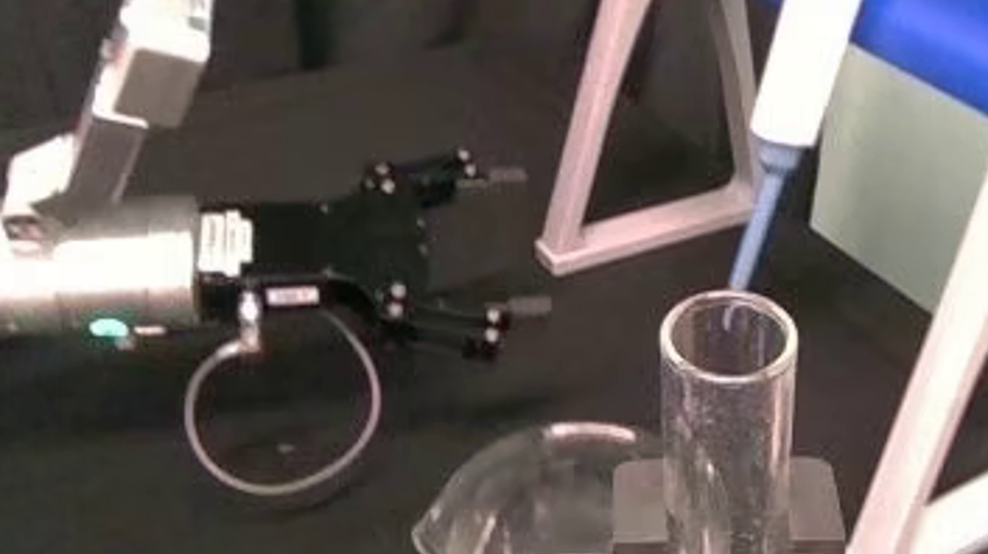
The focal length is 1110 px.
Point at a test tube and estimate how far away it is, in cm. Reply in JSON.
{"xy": [726, 339], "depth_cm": 14.1}
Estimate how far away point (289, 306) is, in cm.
47.8
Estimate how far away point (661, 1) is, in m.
1.015
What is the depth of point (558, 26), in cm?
101.0
